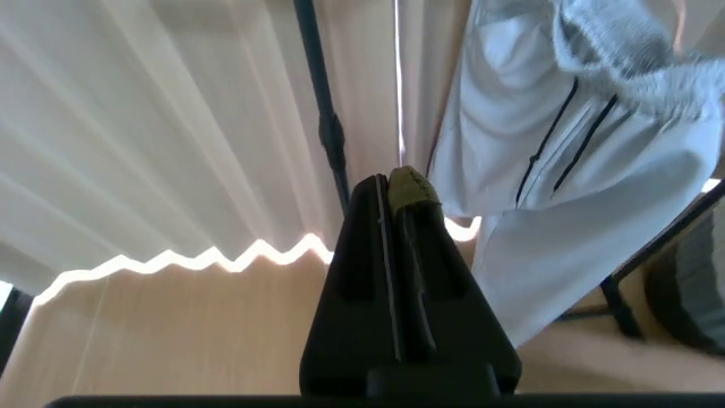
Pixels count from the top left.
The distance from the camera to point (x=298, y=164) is 82.6 cm.
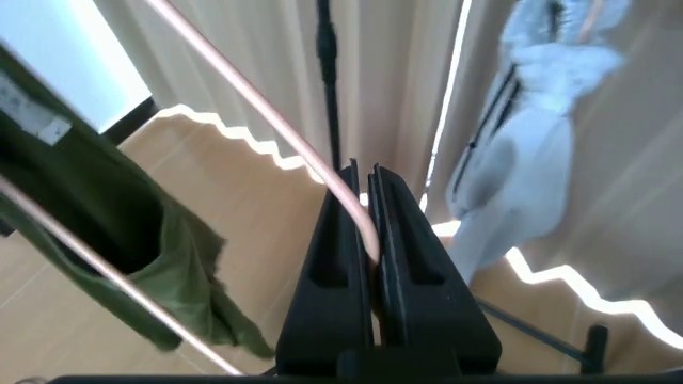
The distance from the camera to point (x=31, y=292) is 113.1 cm.
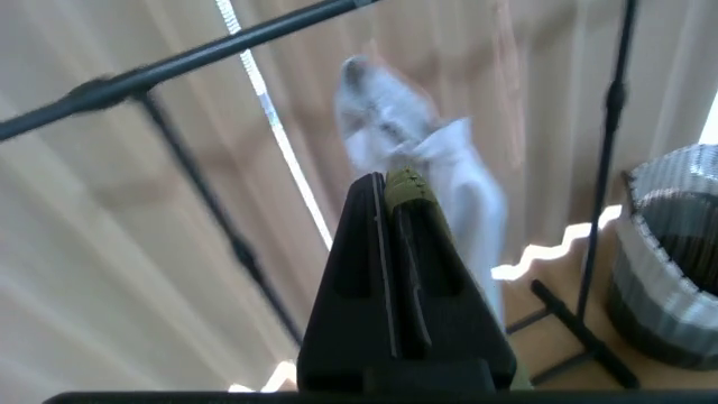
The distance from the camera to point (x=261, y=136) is 68.4 cm.
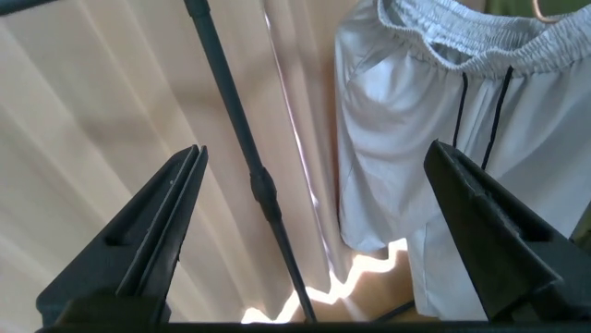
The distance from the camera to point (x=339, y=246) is 85.7 cm.
